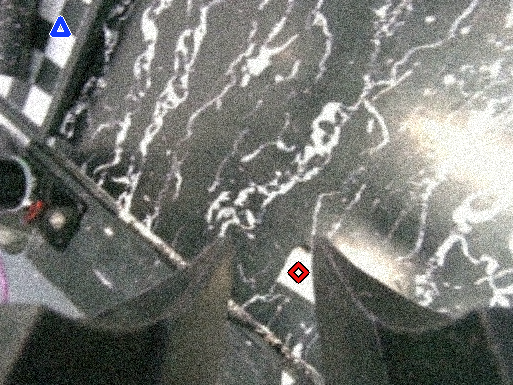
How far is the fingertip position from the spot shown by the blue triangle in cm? 39.5 cm
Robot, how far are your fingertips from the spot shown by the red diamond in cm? 15.6 cm
